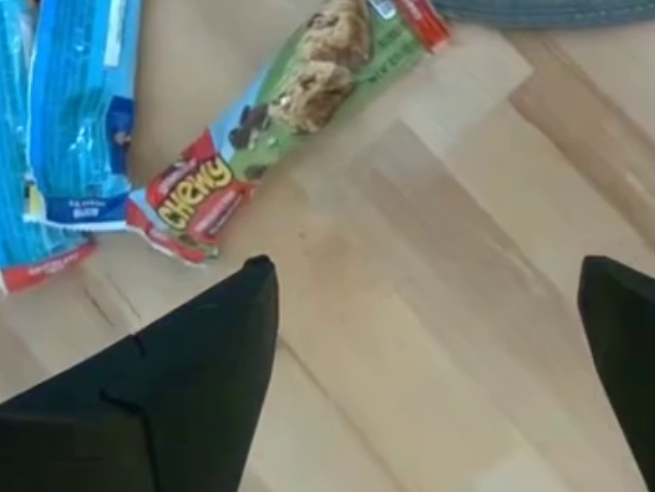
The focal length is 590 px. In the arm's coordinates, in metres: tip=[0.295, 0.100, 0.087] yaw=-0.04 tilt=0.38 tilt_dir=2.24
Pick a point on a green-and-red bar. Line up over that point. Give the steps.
Green-and-red bar: at (292, 102)
Going straight down, the gripper lands at: (490, 224)
Gap right in the image ~ -0.061 m
Gap up in the image ~ 0.041 m
Image right, in the arm's axes = (cos(yaw), sin(yaw)) = (cos(-0.04), sin(-0.04)) = (0.999, -0.040)
Image up, in the arm's axes = (-sin(yaw), cos(yaw)) = (0.040, 0.999)
Move = gap right * image right + gap up * image up = -0.061 * (0.999, -0.040) + 0.041 * (0.040, 0.999) = (-0.059, 0.043) m
Target = tip + move = (0.295, 0.100) + (-0.059, 0.043) = (0.236, 0.143) m
Length of the move = sqrt((-0.059)**2 + 0.043**2) = 0.073 m
Already lined up (within 0.02 m)? 0.073 >= 0.02, so no
